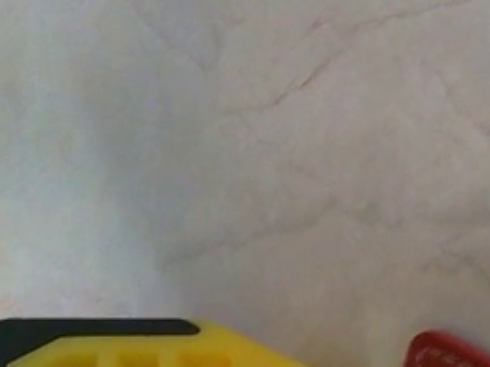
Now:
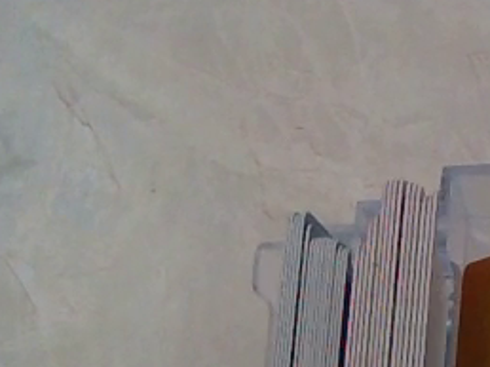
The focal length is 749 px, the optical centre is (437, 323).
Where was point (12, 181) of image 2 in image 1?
out of view
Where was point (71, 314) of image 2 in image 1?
out of view
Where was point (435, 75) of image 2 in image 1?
out of view
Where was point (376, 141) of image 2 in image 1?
out of view
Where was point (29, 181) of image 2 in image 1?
out of view
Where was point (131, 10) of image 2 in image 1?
out of view
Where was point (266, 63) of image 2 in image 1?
out of view
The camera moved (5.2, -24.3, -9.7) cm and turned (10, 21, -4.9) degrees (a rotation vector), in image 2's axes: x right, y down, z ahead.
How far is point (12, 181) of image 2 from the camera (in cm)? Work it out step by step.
Match in image 1: out of view, so can't triangulate
Estimated depth ≈ 27.7 cm
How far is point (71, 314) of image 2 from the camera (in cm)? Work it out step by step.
Match in image 1: out of view, so can't triangulate
Estimated depth ≈ 26.2 cm
